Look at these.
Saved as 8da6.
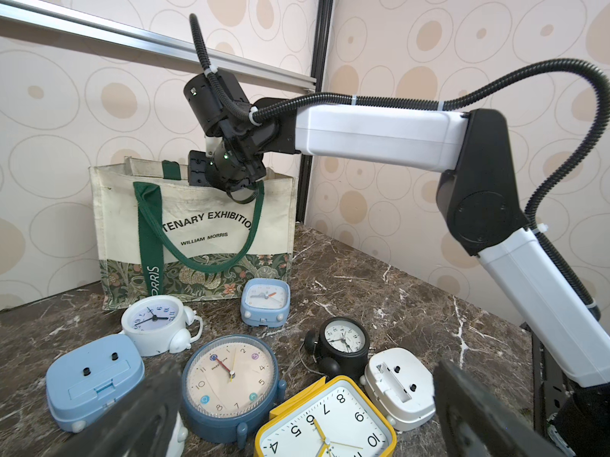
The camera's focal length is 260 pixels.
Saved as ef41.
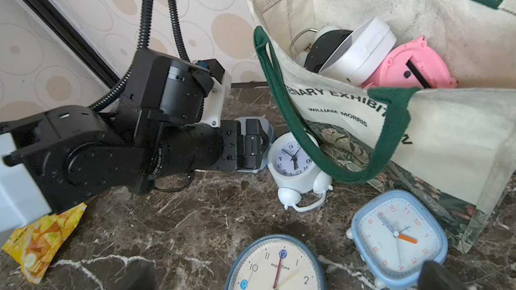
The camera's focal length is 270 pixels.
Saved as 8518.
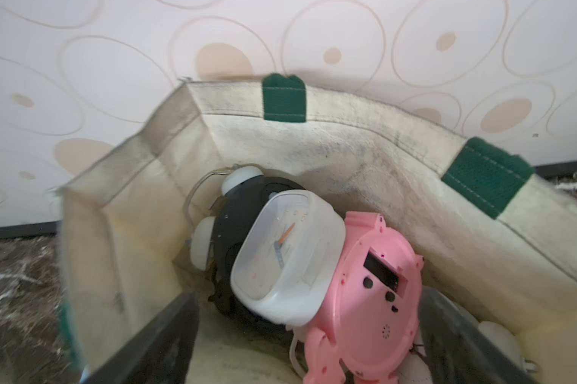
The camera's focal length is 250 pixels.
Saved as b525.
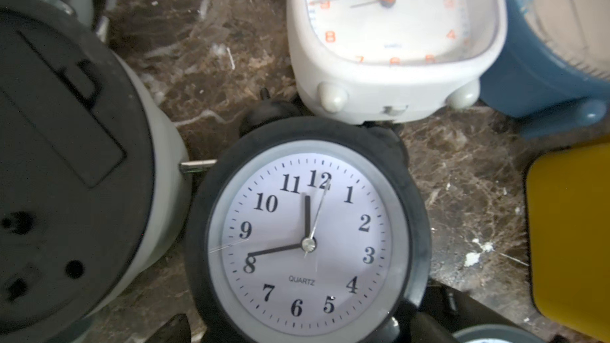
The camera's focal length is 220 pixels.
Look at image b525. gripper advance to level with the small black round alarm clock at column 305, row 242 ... 2 centimetres
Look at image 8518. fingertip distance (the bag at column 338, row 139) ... 16 centimetres
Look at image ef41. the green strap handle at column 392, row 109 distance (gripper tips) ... 14 centimetres
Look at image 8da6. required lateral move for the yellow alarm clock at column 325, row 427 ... Right
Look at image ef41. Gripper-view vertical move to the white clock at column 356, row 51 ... Up
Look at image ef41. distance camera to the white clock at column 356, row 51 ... 31 centimetres
